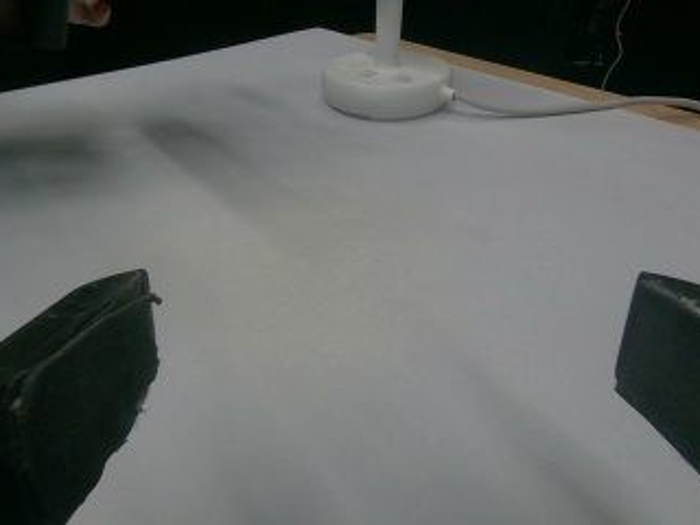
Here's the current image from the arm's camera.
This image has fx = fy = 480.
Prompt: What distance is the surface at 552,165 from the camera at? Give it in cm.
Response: ~33.9 centimetres.

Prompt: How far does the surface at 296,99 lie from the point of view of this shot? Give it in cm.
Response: ~44.4 centimetres.

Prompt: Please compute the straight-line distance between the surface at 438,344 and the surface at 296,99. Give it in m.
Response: ~0.314 metres.

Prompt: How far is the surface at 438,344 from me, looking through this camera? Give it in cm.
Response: ~20.9 centimetres.

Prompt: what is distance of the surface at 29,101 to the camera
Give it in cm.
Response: ~44.6 centimetres.

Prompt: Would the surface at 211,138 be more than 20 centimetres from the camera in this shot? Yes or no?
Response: Yes.

